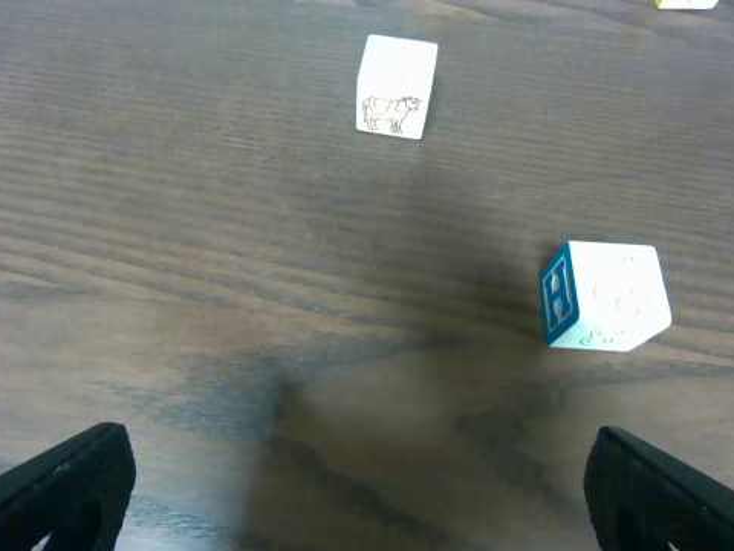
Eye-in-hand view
How far do the fingertips need to slide left or right to match up with the cube at pixel column 601, row 282?
A) 3.3 inches left B) 3.3 inches right
B

How far do the fingertips need to slide left or right to match up with the cow drawing at pixel column 379, row 109? Answer in inches.
0.4 inches right

How far should the end effector advance along its axis to be level with the cow drawing at pixel column 379, row 109?
A) 6.0 inches B) 10.0 inches
A

Along the approach vector, what's the offset from the TCP to the cube at pixel column 601, row 282?
A) 3.0 inches B) 9.8 inches C) 5.5 inches D) 1.7 inches
A

